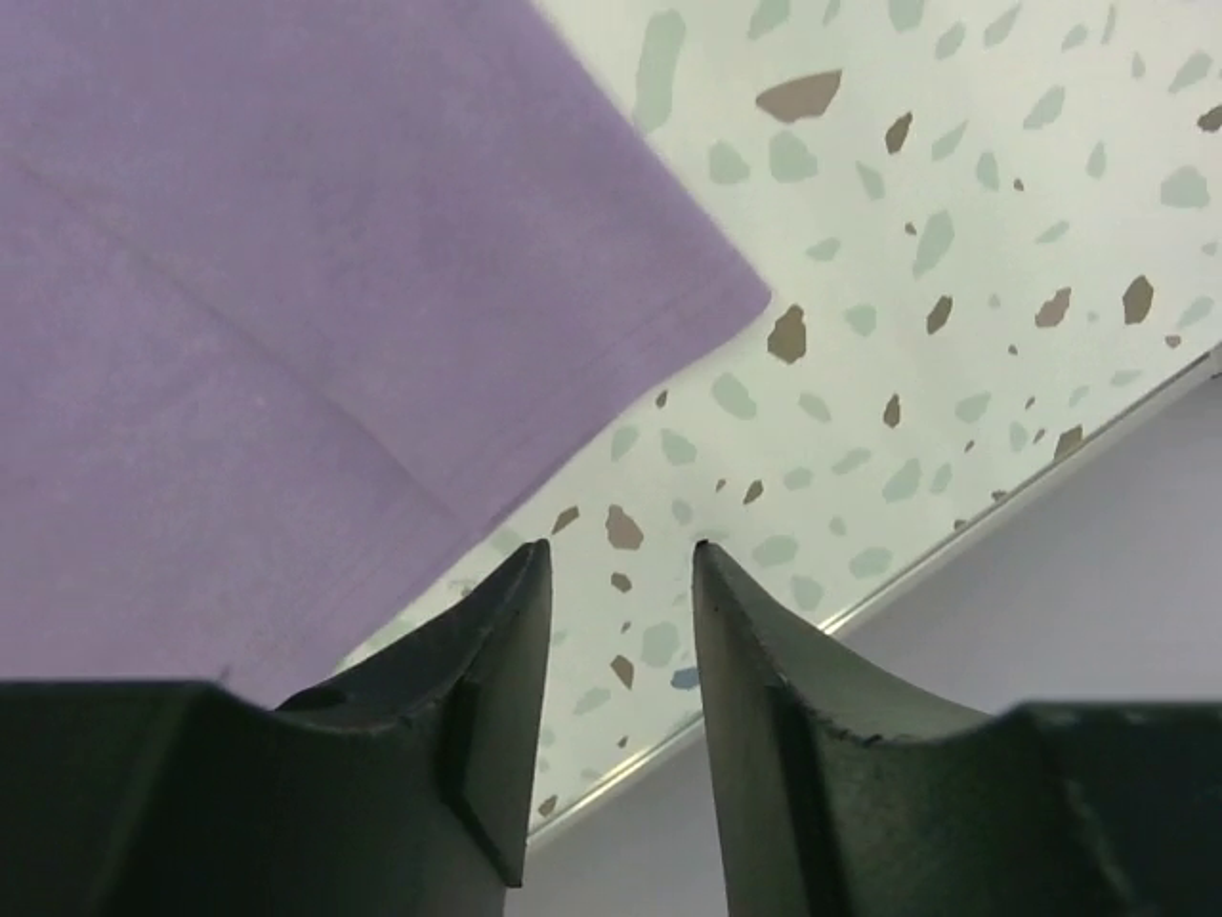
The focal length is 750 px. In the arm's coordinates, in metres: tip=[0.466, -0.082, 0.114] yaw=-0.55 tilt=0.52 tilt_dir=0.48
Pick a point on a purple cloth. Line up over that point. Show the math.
Purple cloth: at (346, 258)
Spot straight below the gripper: (529, 392)
Offset right in the image ≈ -0.050 m
Offset up in the image ≈ 0.045 m
Image right, in the arm's axes = (cos(yaw), sin(yaw)) = (cos(-0.55), sin(-0.55)) = (0.853, -0.523)
Image up, in the arm's axes = (-sin(yaw), cos(yaw)) = (0.523, 0.853)
Move = offset right * image right + offset up * image up = -0.050 * (0.853, -0.523) + 0.045 * (0.523, 0.853) = (-0.019, 0.065) m
Target = tip + move = (0.466, -0.082) + (-0.019, 0.065) = (0.447, -0.017) m
Distance to move = sqrt((-0.019)^2 + 0.065^2) = 0.068 m
Lined up before the move (within 0.02 m)? 0.068 >= 0.02, so no
